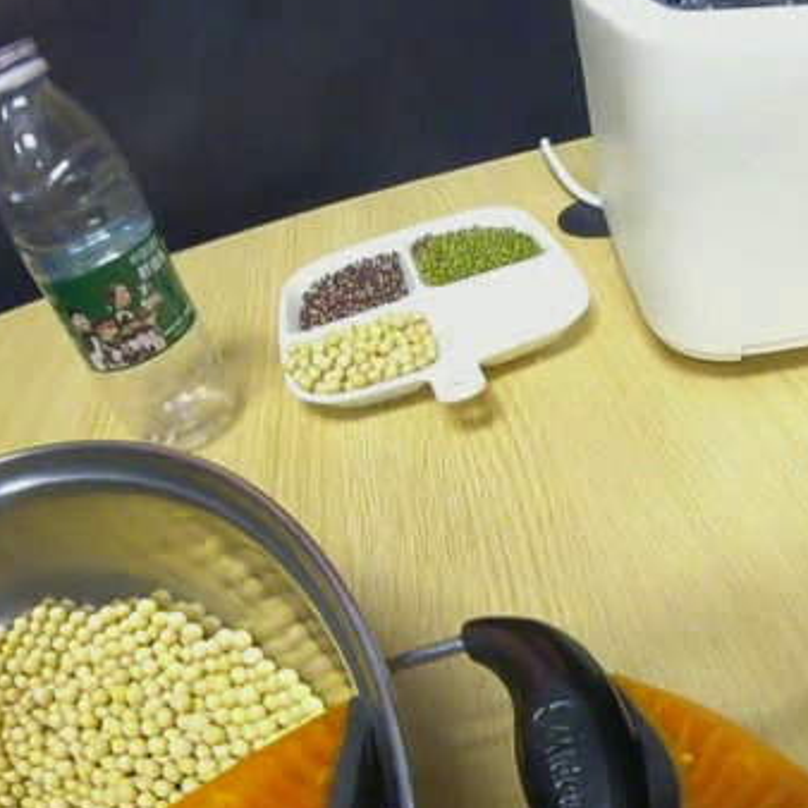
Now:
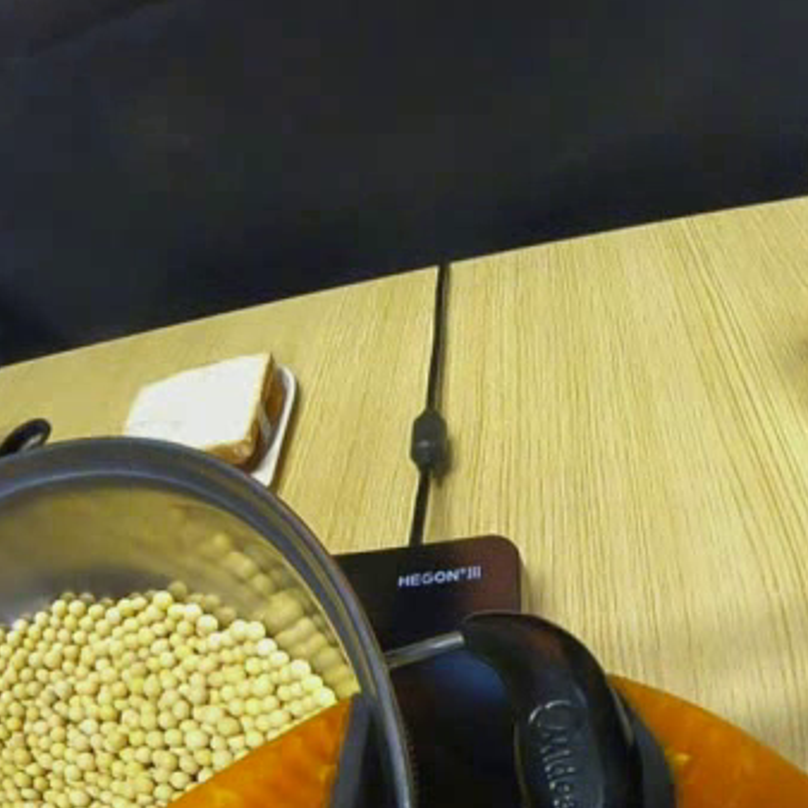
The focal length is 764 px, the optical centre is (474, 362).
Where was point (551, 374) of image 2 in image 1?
out of view
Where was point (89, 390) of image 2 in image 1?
out of view
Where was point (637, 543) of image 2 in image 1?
out of view
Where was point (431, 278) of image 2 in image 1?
out of view
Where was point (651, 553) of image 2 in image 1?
out of view
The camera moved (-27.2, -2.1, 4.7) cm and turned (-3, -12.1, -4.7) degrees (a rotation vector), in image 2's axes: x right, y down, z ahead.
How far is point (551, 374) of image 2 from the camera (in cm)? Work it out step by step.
In image 1: out of view, so can't triangulate
Depth ~ 44.0 cm
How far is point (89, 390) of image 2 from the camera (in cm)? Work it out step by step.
In image 1: out of view, so can't triangulate
Depth ~ 59.9 cm
